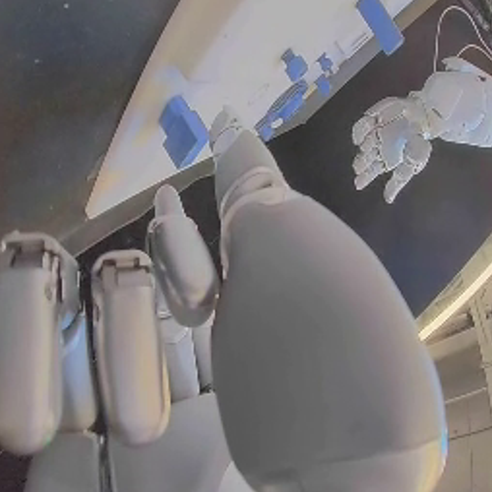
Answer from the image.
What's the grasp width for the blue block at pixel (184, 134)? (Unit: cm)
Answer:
1.9 cm.
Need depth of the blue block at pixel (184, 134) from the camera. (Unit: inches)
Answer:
4.8 in.
